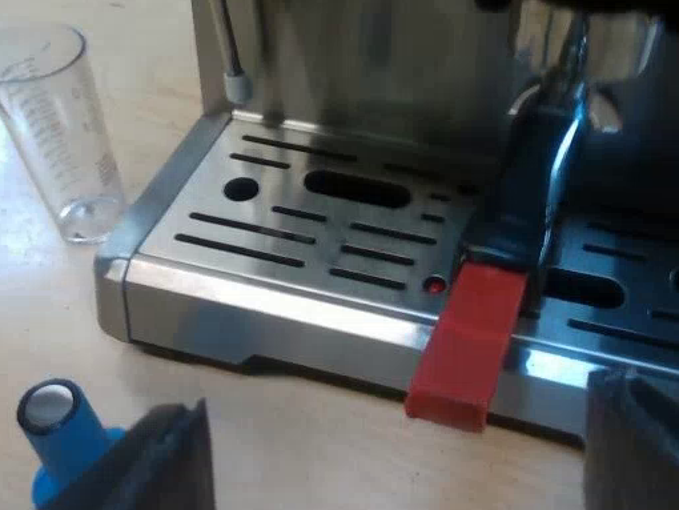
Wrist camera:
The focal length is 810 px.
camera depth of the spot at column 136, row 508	3.4 in.
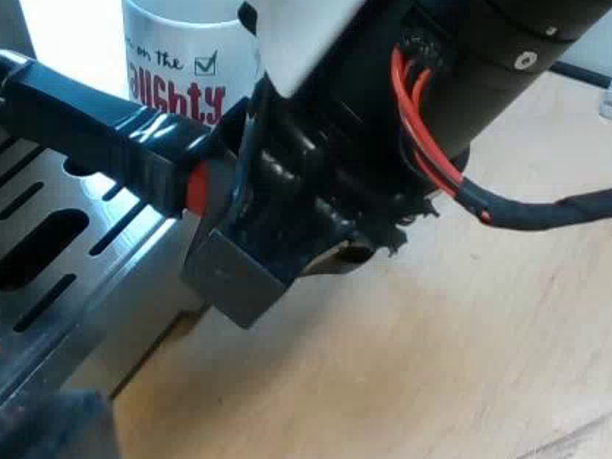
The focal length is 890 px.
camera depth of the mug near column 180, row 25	18.2 in.
